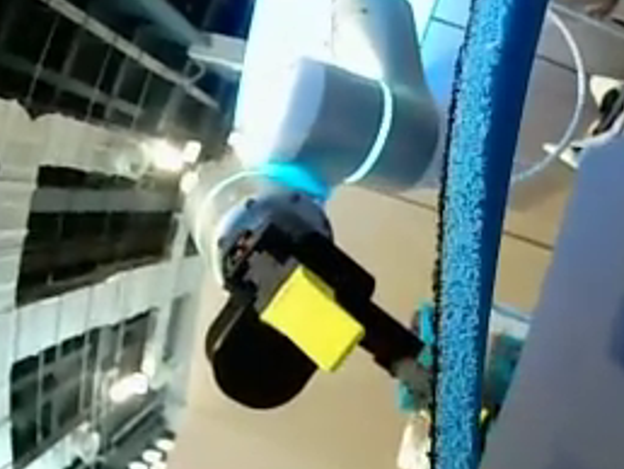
How far off is point column 332, row 76 from whoever took this picture?
A) 0.42 meters B) 0.22 meters
A)

Tell me: point column 156, row 397 or point column 487, row 124, which is nearer the camera?
A) point column 156, row 397 B) point column 487, row 124
B)

Next, the distance between point column 528, row 165 and point column 156, row 397.
A) 15.80 meters B) 67.70 meters C) 32.70 meters D) 7.63 meters
D)

How far does point column 252, row 356 lie from the point of view of this shot?
A) 0.30 meters B) 0.63 meters
A)

Checking: how far is point column 487, row 124 from point column 252, row 356?
A) 0.10 meters B) 0.16 meters C) 0.26 meters D) 0.42 meters
C)

How far from the camera would you say point column 100, row 6 is?
A) 2.70 meters B) 5.47 meters
B)

